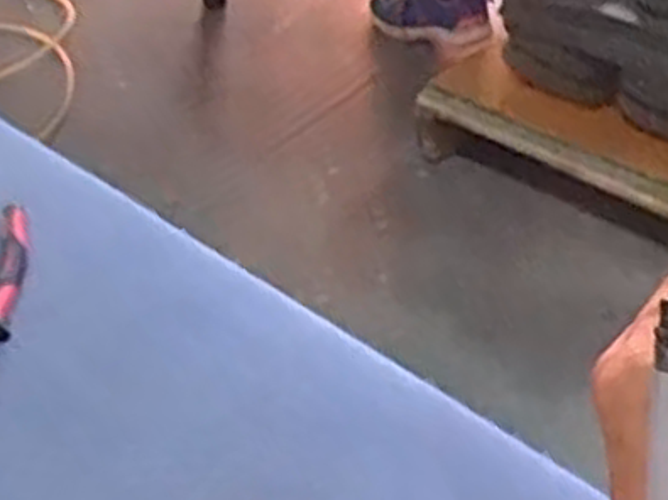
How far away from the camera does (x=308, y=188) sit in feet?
6.820

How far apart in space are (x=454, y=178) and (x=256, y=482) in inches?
52.83

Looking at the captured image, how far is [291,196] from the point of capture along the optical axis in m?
2.071

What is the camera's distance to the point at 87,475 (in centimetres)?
57.6

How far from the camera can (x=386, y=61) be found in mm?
2187

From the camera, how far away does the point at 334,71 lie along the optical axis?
225.3 centimetres

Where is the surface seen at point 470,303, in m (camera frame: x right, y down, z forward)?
(0.211, 0.081, 1.737)

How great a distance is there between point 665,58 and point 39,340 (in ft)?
4.037

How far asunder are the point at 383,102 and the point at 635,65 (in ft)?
2.066

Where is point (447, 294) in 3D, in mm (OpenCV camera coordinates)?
(177, 69, 1756)

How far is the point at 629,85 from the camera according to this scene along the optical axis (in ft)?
5.432

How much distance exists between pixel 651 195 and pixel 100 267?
1.224m

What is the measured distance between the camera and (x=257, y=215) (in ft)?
6.709

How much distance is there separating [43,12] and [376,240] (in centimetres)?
105.8

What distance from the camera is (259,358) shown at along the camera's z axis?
0.622 meters

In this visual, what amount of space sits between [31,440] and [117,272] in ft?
0.385

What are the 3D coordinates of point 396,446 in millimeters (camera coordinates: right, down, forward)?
(33, 99, 579)

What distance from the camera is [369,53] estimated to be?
7.423ft
